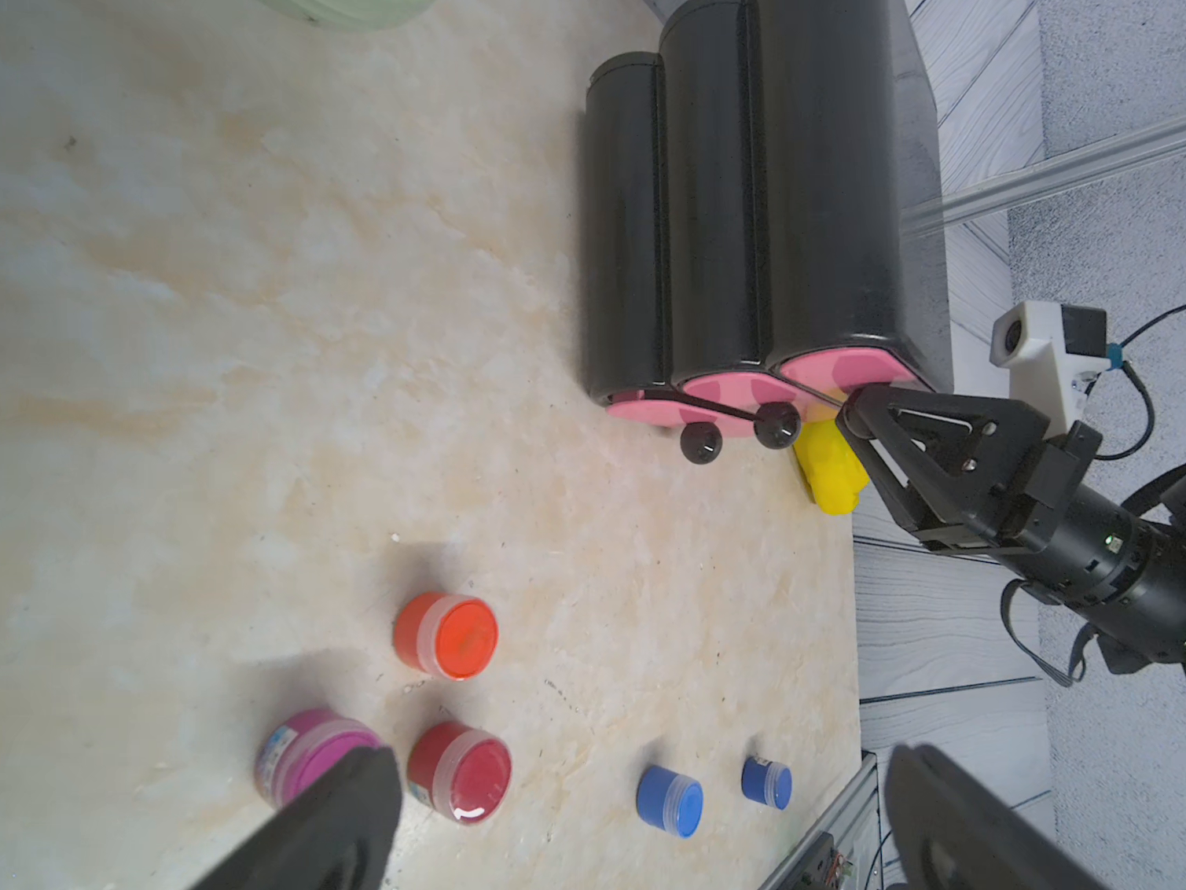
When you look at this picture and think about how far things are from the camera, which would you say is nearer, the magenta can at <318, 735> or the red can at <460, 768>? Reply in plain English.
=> From the camera's viewpoint, the closer of the magenta can at <318, 735> and the red can at <460, 768> is the magenta can.
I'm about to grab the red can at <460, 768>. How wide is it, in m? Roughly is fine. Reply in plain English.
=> The span of the red can at <460, 768> from edge to edge is 0.04 m.
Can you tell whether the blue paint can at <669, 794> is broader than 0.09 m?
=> No.
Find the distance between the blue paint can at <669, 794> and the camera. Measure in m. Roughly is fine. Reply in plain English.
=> The distance from the camera to the blue paint can at <669, 794> is 0.34 m.
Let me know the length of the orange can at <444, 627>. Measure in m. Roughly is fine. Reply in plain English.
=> Along its longest axis, the orange can at <444, 627> measures 0.04 m.
